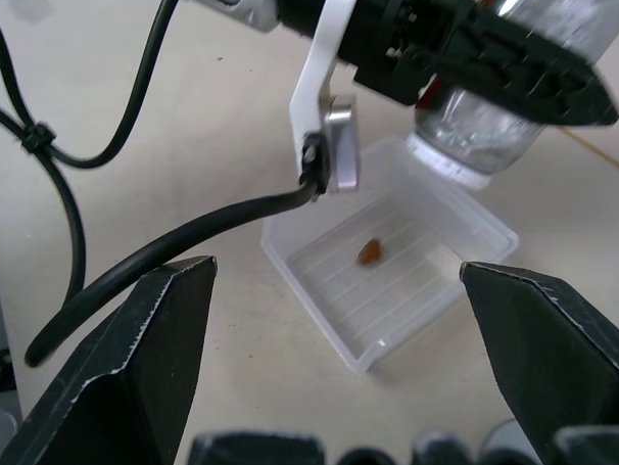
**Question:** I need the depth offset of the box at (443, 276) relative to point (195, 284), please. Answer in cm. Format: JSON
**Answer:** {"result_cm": 14.6}

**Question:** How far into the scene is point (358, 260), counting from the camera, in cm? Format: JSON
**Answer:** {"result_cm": 24.7}

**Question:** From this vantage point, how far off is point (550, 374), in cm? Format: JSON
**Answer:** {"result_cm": 7.1}

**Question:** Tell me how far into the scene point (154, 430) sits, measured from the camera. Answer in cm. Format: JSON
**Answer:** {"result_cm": 6.5}

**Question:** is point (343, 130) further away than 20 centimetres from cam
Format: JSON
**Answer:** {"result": false}

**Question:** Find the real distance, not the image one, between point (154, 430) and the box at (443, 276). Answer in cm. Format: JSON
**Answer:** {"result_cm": 19.9}

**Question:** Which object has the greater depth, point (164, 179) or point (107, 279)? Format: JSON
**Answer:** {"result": "point (164, 179)"}

